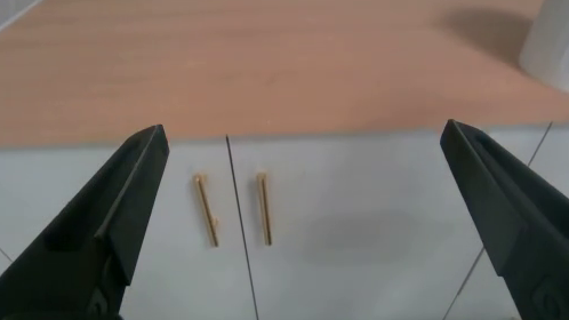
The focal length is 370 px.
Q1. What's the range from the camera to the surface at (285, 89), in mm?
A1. Roughly 478 millimeters.

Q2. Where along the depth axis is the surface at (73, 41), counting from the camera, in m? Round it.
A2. 0.61 meters, roughly.

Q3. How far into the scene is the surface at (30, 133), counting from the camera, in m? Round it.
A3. 0.43 meters or so.

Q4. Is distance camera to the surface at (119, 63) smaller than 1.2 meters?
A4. Yes.

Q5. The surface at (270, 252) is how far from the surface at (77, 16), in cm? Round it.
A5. Around 57 centimeters.

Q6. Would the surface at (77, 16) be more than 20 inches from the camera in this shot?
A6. Yes.

